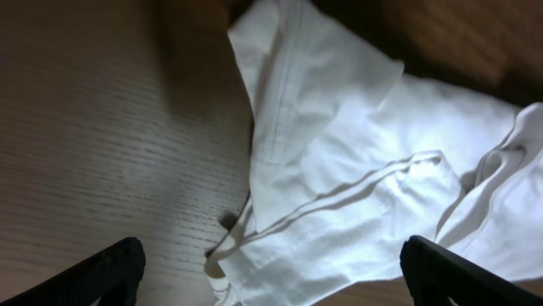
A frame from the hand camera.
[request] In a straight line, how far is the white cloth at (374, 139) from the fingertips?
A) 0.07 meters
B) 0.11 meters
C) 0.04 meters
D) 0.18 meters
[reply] B) 0.11 meters
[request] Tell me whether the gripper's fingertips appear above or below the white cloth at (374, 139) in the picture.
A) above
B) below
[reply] B) below
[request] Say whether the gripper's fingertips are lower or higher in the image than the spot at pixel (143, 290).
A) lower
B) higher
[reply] B) higher
